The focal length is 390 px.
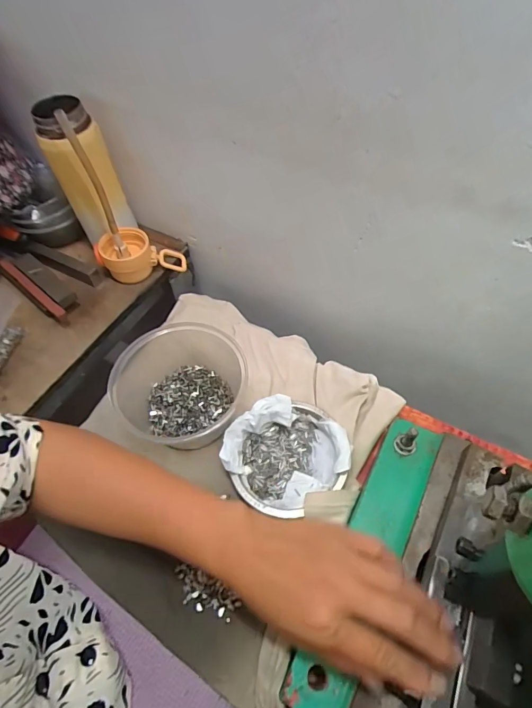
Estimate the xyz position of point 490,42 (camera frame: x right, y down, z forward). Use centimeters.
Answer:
(14.6, -20.2, 25.4)

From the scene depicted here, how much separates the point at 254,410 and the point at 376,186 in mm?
259

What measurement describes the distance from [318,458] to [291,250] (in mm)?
251

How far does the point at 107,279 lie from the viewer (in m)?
0.543

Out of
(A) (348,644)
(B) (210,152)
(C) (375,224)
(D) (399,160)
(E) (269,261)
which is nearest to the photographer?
(A) (348,644)

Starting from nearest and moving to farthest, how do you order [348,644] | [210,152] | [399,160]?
[348,644] → [399,160] → [210,152]

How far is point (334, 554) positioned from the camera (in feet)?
0.828

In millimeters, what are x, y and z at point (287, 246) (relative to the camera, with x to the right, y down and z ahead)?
(26, -132, 485)

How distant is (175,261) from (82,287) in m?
0.131

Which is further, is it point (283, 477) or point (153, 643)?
point (283, 477)

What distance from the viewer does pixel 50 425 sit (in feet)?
1.057

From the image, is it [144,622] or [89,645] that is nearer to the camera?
[89,645]

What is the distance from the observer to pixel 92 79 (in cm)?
41.7

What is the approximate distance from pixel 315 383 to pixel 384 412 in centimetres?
9.3

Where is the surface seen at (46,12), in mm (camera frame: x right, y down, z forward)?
(-198, -308, 354)

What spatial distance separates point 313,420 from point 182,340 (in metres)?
0.202

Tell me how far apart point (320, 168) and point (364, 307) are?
0.183 meters

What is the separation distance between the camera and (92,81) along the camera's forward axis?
16.58 inches

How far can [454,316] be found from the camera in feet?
1.467

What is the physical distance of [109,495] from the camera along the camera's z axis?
297 mm

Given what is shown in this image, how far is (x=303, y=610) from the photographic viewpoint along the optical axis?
9.22 inches

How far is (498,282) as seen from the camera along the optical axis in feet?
1.263

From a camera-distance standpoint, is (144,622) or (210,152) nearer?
(144,622)
